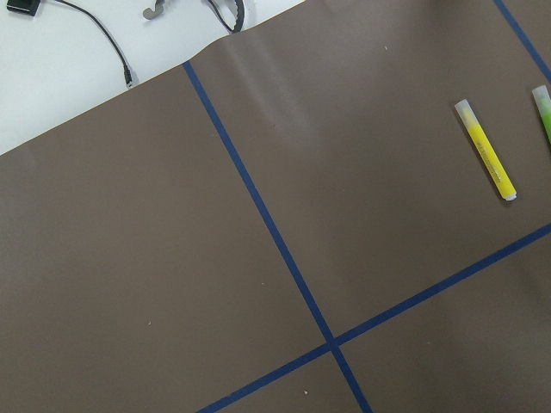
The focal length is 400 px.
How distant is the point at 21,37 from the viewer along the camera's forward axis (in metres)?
0.659

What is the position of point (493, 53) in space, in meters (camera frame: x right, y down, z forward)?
(0.279, -0.198, 0.510)

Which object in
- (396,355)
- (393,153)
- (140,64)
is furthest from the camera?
(140,64)

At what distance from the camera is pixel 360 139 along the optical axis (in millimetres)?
502

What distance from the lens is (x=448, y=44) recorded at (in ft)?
1.688

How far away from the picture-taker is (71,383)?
0.475m

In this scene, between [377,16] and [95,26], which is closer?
[377,16]

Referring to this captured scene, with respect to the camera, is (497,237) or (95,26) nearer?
(497,237)

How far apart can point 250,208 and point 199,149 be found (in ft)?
0.335

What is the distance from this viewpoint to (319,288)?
0.479 metres

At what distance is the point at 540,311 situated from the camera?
46.3 centimetres

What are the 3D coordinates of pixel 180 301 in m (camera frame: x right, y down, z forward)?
(-0.115, 0.113, 0.484)

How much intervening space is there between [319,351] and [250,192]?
20.8 cm

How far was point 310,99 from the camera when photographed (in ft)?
1.683

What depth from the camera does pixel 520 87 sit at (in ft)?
1.647

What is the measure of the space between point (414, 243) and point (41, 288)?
46.0 centimetres

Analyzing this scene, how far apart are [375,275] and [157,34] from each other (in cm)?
50.4

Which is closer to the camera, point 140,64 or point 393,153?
point 393,153

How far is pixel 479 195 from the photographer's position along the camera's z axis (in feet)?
1.592

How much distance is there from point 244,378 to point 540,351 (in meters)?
0.342

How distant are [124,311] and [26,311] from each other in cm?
12.4

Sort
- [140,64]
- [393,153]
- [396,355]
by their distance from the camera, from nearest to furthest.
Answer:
[396,355] → [393,153] → [140,64]

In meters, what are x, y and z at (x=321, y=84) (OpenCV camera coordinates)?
(0.059, -0.159, 0.515)
